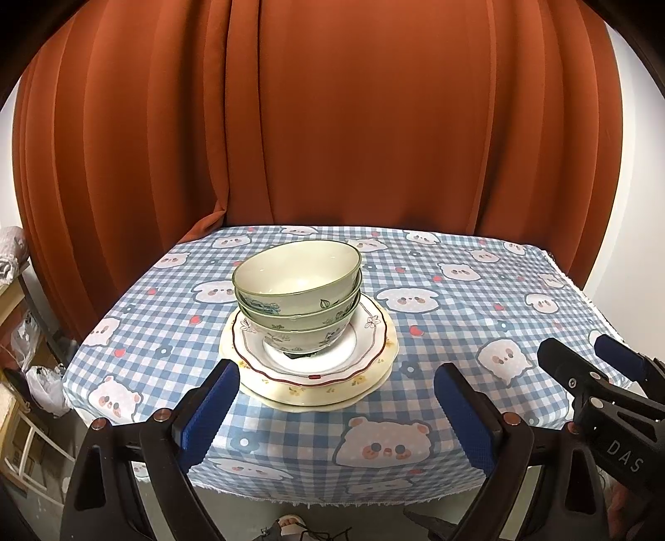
- How far is the orange curtain at (333, 125) to the surface at (304, 398)? Answer in inches. Return JSON.
- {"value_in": 23.1}
- Now find how far the surface at (459, 104) is from the surface at (466, 233). Answer in inches. Return JSON.
- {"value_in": 15.2}
- When you look at this picture and think about how far things are from the camera, which would you say is nearer, the orange curtain at (333, 125) or the surface at (316, 396)? Return JSON.
- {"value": "surface at (316, 396)"}
- Is the surface at (328, 243) farther from the camera than the surface at (346, 181)? Return JSON.
- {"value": false}
- Of the two, the surface at (459, 104) and the surface at (304, 398), which is closest to the camera? Return JSON.
- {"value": "surface at (304, 398)"}
- I'm checking: the surface at (466, 233) further than 50 inches from the camera? Return JSON.
- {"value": false}
